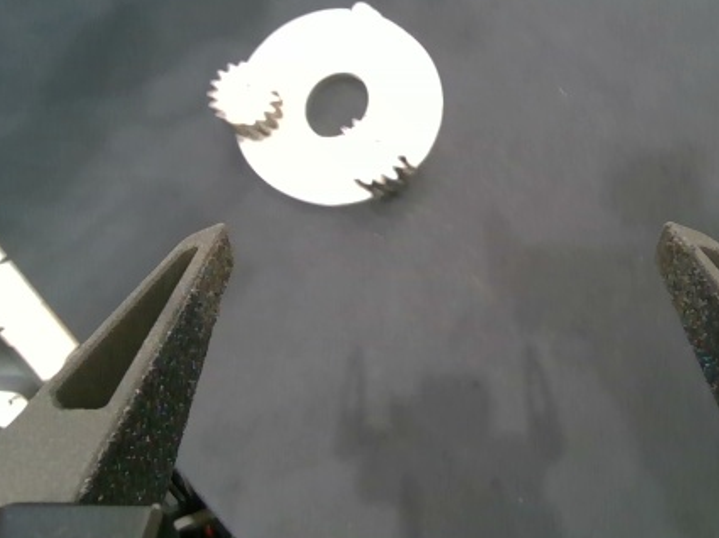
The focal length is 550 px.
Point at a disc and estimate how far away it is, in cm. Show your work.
Pixel: (403, 88)
Opposite edges: (264, 180), (408, 36)
Span in pixels = √((408 - 264)² + (180 - 36)²) = 204 px
True span ≈ 13.5 cm
Distance = focal length × true span / span in pixels = 550 × 13.5 / 204 = 36.4 cm
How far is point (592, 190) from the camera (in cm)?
33.9
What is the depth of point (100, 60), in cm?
40.5
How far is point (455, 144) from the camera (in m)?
0.36
